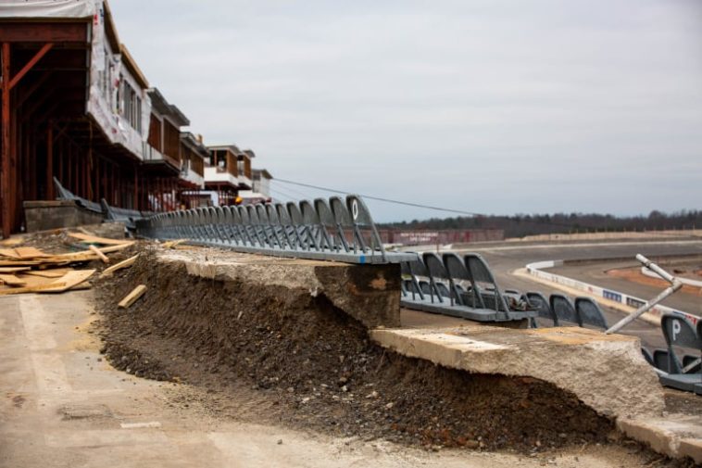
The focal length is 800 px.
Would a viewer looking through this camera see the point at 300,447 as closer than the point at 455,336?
Yes

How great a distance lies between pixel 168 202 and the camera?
2576 inches

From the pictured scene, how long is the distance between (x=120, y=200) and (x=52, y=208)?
30.7 m

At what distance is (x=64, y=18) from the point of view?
21109 mm

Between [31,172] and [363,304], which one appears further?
[31,172]

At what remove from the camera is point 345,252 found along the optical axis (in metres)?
9.73

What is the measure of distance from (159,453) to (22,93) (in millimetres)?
22540

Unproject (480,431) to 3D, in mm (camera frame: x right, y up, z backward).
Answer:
(1008, -1540, -6250)

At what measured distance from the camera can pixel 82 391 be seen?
24.0 ft

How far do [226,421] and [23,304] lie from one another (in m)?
6.33

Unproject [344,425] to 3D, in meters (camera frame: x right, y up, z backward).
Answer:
(-0.05, -1.56, -6.53)

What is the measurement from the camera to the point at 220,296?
9953 mm

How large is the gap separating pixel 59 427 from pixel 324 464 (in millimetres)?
2108

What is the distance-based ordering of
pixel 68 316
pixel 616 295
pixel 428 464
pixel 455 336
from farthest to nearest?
pixel 616 295 > pixel 68 316 > pixel 455 336 > pixel 428 464

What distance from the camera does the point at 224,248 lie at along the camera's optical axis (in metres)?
16.4

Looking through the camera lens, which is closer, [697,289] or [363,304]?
[363,304]

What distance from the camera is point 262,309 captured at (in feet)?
29.2

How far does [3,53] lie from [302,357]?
16996mm

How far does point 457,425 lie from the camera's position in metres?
6.35

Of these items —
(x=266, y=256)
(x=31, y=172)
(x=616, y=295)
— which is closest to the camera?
(x=266, y=256)

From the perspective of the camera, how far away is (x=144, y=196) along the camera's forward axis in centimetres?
6234

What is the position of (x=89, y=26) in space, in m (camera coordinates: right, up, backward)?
(-6.97, 5.53, -21.33)

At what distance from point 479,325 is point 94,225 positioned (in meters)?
13.9
